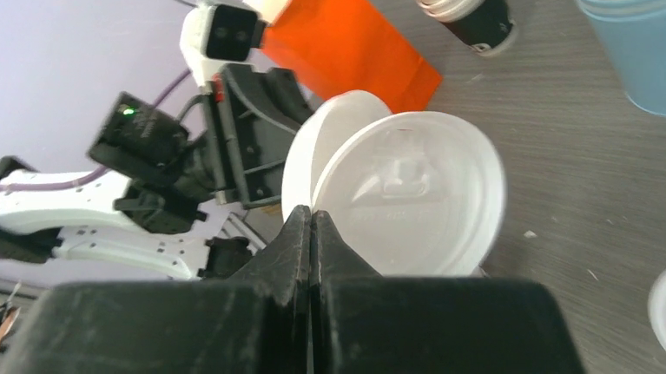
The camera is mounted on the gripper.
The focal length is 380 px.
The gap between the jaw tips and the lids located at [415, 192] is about 0.049 meters.
